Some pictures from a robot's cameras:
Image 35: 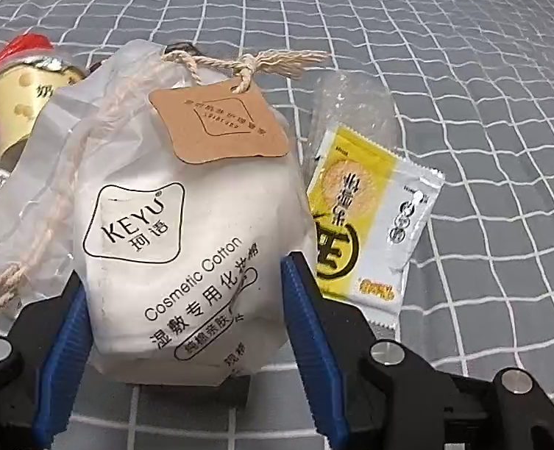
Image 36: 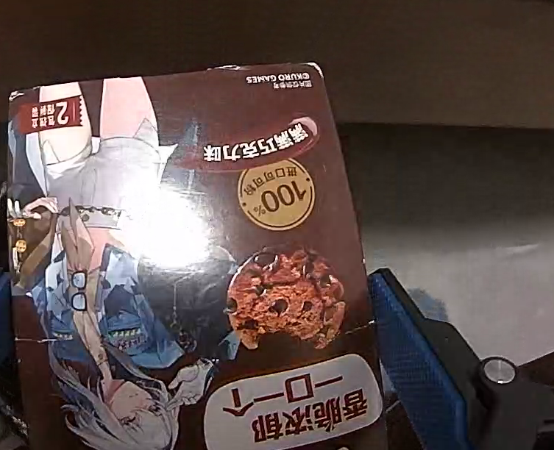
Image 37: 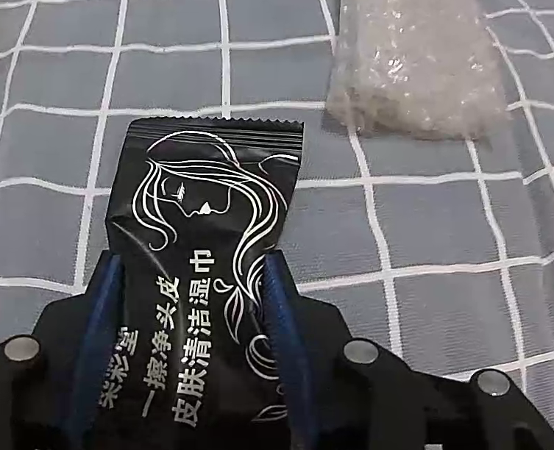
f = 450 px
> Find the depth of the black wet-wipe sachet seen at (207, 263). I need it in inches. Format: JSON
{"value_in": 5}
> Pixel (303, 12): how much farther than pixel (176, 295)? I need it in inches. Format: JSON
{"value_in": 3}
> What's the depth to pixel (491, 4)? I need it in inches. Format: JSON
{"value_in": 9}
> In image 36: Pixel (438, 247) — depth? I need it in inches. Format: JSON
{"value_in": 24}
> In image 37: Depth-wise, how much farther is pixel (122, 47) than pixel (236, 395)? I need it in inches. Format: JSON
{"value_in": 3}
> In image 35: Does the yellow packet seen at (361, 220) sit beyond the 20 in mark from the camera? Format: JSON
{"value": false}
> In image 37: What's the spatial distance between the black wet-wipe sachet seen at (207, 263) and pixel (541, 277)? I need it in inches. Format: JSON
{"value_in": 5}
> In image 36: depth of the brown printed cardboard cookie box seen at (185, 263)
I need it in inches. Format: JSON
{"value_in": 4}
